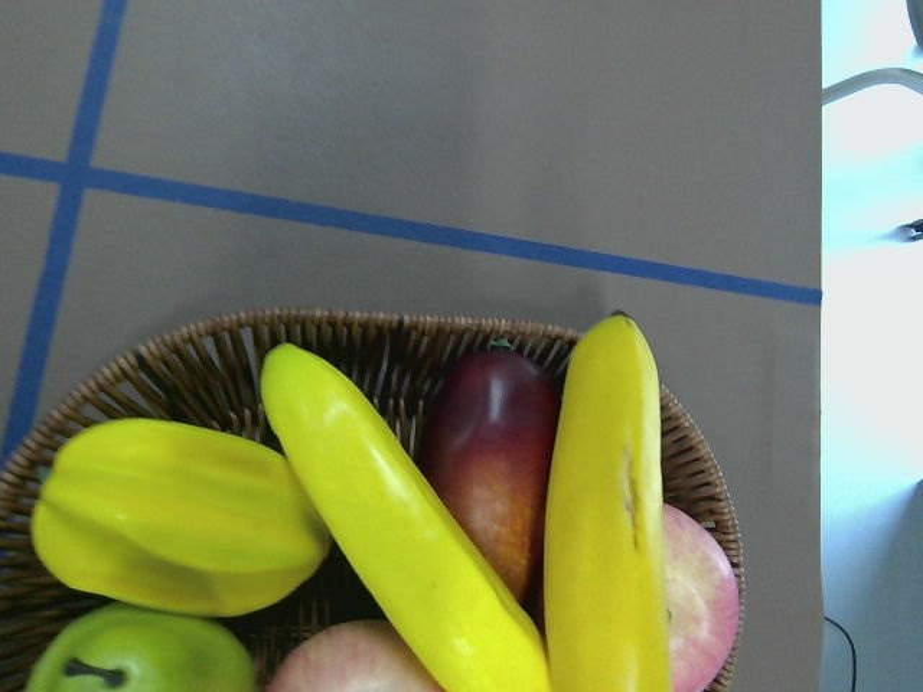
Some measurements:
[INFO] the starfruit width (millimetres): 57
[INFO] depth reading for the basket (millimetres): 249
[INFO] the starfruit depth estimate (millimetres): 205
